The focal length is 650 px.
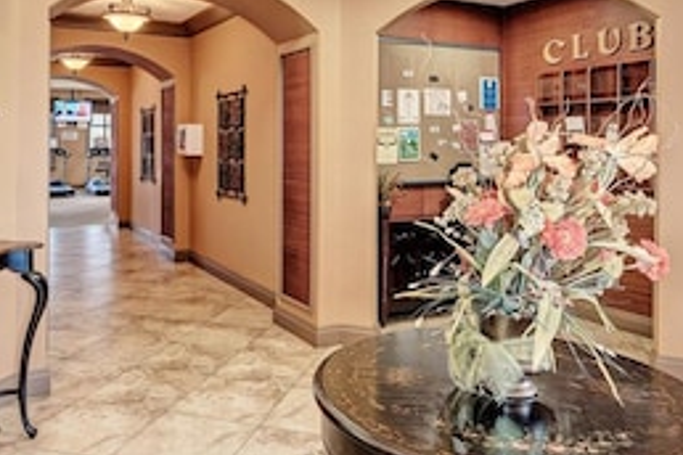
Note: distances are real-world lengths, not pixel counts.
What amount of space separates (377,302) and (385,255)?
1.27 ft

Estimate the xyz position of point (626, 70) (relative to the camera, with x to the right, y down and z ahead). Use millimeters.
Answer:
(2132, -1237, 5002)

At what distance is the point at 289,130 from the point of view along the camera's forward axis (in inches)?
204

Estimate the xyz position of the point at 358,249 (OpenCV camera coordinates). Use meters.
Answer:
(0.10, 0.13, 4.91)

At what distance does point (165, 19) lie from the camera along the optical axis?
7417mm

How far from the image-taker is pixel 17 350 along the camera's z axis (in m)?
3.76

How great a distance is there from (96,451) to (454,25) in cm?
438

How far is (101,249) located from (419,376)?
7.80m

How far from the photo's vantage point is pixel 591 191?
1.65m

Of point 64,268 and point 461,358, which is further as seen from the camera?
point 64,268

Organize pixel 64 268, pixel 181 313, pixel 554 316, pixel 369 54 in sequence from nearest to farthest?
pixel 554 316
pixel 369 54
pixel 181 313
pixel 64 268

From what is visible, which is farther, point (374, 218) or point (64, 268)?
point (64, 268)

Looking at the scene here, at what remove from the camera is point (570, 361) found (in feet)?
7.31

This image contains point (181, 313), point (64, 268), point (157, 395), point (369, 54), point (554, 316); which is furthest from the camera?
point (64, 268)

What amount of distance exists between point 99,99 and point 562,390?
60.9 feet

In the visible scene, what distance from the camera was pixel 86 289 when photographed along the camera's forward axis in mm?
6521

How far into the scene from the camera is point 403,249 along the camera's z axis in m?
5.36

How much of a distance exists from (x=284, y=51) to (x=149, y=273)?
11.4 ft

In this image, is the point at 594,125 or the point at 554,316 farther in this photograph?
the point at 594,125

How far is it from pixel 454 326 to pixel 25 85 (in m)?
2.96

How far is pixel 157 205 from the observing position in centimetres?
920

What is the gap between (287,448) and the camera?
3.36 meters

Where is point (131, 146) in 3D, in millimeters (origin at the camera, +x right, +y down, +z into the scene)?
(-3657, -1438, 10791)
